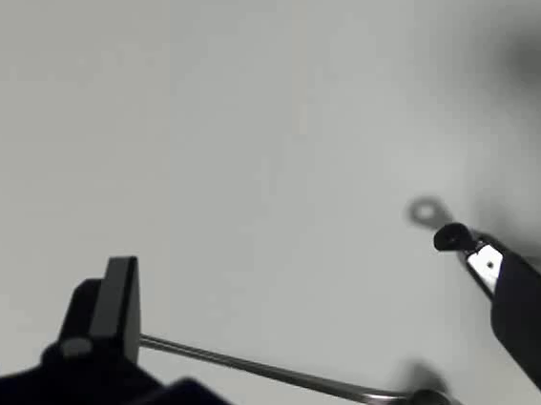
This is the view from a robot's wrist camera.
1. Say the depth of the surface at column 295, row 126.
about 45.7 centimeters
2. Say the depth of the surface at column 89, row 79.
about 44.6 centimeters
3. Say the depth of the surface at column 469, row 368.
about 53.5 centimeters
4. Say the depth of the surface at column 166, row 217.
about 49.0 centimeters
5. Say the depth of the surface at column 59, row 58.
about 44.1 centimeters
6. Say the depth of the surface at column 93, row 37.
about 43.4 centimeters
